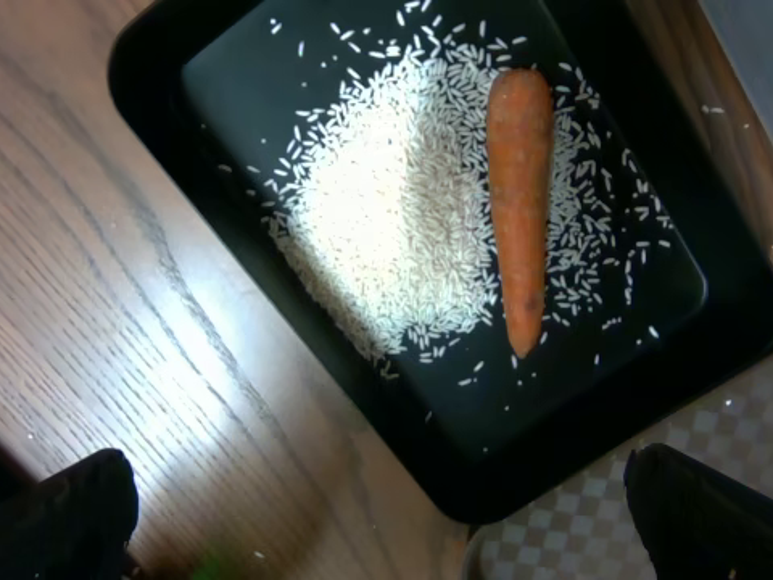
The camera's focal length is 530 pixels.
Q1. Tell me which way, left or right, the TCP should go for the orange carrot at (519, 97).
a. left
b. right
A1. b. right

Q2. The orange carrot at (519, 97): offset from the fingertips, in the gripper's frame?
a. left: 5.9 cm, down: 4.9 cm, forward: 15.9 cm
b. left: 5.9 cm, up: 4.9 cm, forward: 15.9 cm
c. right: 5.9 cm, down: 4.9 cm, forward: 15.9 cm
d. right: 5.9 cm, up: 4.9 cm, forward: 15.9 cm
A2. d. right: 5.9 cm, up: 4.9 cm, forward: 15.9 cm

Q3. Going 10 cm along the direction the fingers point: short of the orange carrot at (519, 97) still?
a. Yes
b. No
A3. a. Yes

